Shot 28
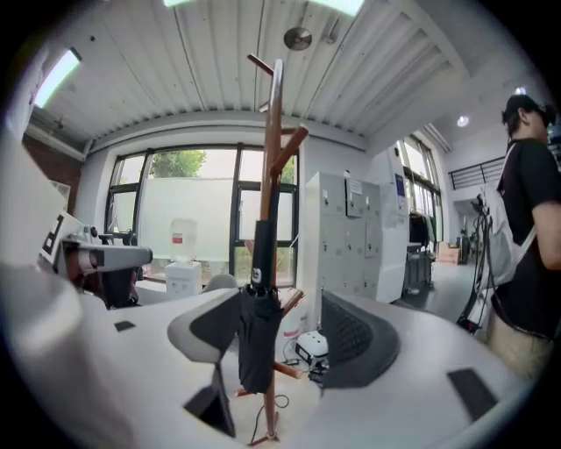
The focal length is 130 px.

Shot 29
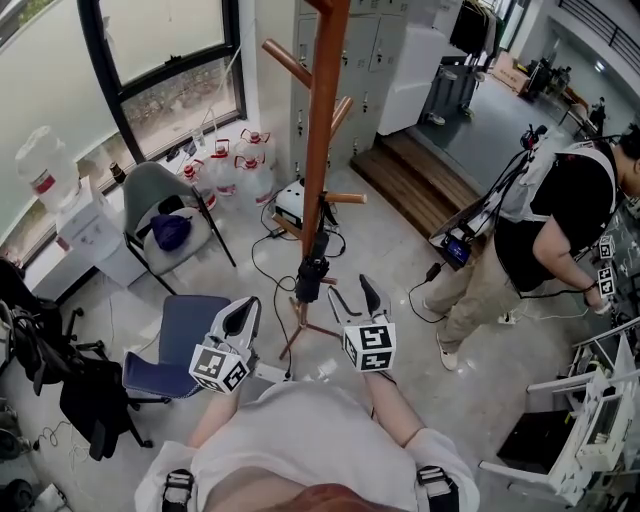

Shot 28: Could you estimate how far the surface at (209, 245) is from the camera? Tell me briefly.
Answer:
Somewhere near 6 feet.
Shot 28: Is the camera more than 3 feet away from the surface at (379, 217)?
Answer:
yes
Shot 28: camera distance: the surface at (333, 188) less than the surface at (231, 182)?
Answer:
yes
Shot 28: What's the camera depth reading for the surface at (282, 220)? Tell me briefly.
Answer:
Approximately 6 feet.
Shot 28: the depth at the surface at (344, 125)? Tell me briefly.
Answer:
I'd estimate 6 feet.
